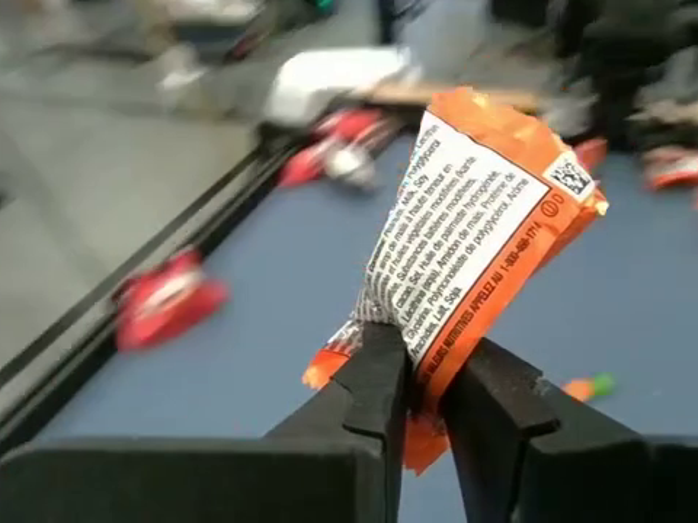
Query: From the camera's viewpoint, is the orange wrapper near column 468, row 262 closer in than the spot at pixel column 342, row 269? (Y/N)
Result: Y
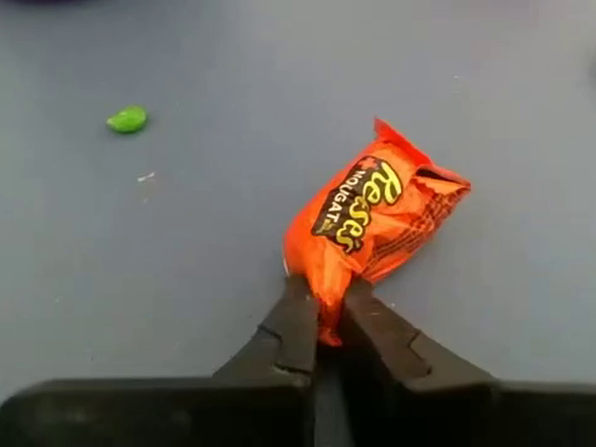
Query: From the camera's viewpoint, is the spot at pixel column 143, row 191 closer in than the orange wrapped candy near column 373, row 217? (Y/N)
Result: N
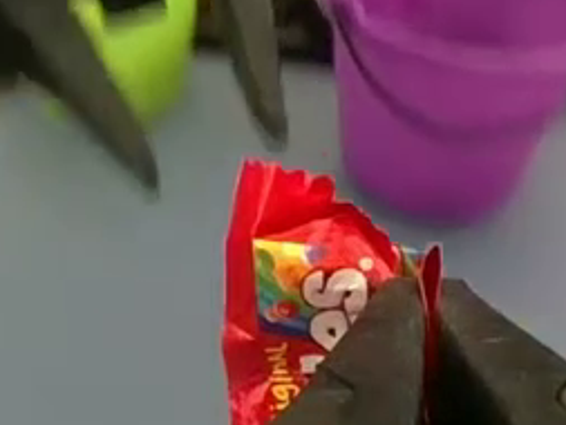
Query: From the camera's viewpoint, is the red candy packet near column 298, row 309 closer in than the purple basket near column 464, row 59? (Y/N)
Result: Y
